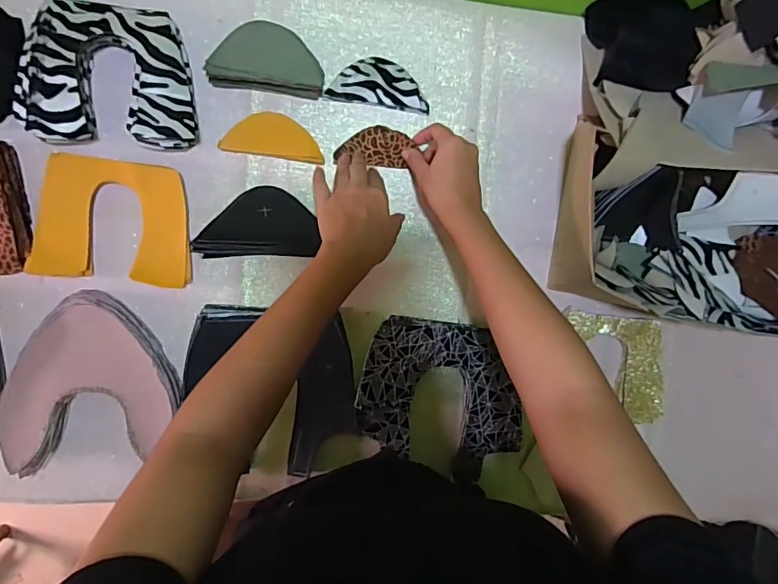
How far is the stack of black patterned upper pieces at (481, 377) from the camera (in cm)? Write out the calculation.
Edge pixels: (356, 405), (522, 405)
True size: about 19.3 cm
Apparent size = 522 - 356 = 166 px
Focal length: about 470 px
Depth = focal length * true size / apparent size = 470 * 19.3 / 166 = 54.6 cm
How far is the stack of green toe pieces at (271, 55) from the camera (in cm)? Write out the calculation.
Edge pixels: (203, 65), (324, 81)
True size: about 13.0 cm
Apparent size = sqrt((324 - 203)^2 + (81 - 65)^2) = 122 px
Depth = focal length * true size / apparent size = 470 * 13.0 / 122 = 50.1 cm
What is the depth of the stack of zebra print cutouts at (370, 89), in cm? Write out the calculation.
Edge pixels: (323, 90), (429, 107)
True size: about 12.1 cm
Apparent size = sqrt((429 - 323)^2 + (107 - 90)^2) = 107 px
Depth = focal length * true size / apparent size = 470 * 12.1 / 107 = 53.1 cm
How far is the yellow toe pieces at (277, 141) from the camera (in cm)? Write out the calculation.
Edge pixels: (218, 143), (324, 159)
True size: about 11.6 cm
Apparent size = sqrt((324 - 218)^2 + (159 - 143)^2) = 107 px
Depth = focal length * true size / apparent size = 470 * 11.6 / 107 = 51.0 cm
